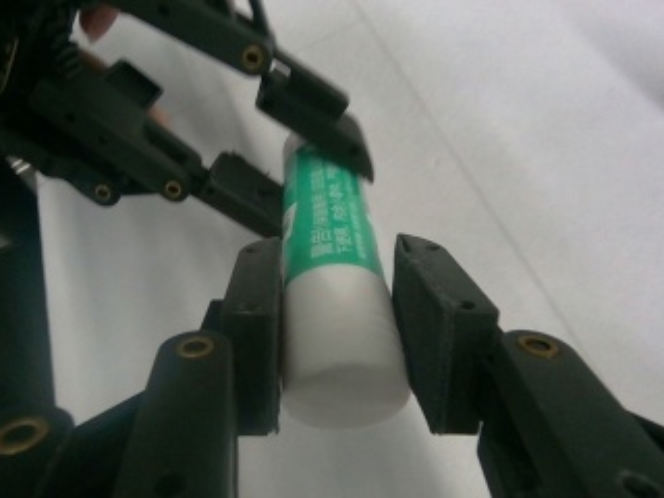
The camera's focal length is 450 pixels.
Prompt: Does the photo show a white cap? (Y/N)
Response: Y

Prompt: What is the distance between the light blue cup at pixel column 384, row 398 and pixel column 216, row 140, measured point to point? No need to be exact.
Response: This photo doesn't show any light blue cup.

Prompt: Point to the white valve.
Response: The camera can't see the white valve from here.

